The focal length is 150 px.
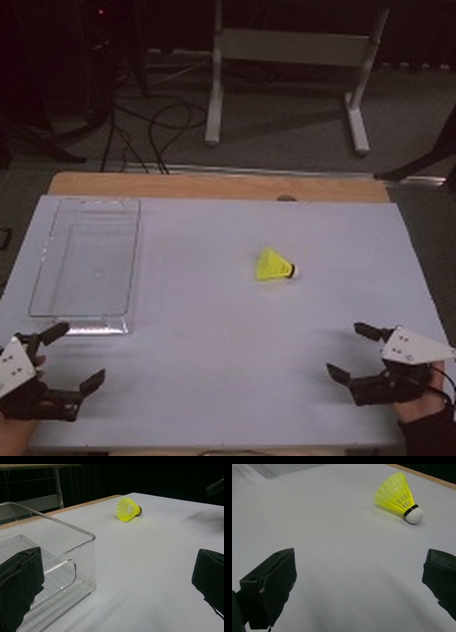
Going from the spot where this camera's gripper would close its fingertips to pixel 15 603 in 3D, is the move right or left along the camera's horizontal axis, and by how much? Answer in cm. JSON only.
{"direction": "left", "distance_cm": 4.4}

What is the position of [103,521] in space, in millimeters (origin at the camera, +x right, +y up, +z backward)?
(-24, 72, -413)

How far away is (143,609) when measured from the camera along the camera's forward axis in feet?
0.593

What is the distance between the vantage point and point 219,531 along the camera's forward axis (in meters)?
0.375

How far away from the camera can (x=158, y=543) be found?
31.4cm

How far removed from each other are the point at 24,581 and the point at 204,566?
3.51 inches

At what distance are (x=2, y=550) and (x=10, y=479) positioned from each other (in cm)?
132.9

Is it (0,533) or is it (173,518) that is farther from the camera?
(173,518)

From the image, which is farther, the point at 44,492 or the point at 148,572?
the point at 44,492

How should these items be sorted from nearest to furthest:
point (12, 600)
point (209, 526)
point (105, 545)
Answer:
1. point (12, 600)
2. point (105, 545)
3. point (209, 526)

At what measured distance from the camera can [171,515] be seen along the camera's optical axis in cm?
46.3

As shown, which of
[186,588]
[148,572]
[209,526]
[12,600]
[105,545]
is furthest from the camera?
[209,526]

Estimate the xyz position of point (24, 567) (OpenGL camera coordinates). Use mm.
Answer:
(-40, -9, -67)

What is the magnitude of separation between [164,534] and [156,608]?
211 millimetres

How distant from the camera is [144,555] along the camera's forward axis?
27.7 cm

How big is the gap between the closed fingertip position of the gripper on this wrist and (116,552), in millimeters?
169

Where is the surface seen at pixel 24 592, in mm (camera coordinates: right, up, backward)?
(-40, -20, -66)

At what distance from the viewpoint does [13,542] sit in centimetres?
30.5

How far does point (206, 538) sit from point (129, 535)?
16.8cm

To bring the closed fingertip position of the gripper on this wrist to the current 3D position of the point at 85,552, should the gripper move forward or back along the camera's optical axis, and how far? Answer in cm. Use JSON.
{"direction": "forward", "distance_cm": 4.8}

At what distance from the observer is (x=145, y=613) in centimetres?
17.7

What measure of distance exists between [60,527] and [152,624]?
16.7 cm

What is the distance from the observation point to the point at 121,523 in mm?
404

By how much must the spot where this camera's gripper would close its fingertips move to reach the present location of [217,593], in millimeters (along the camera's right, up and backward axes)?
(46, -15, 39)

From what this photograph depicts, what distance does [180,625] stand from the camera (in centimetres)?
16.6

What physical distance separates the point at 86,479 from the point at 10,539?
1405 millimetres

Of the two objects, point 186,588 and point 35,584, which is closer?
point 35,584
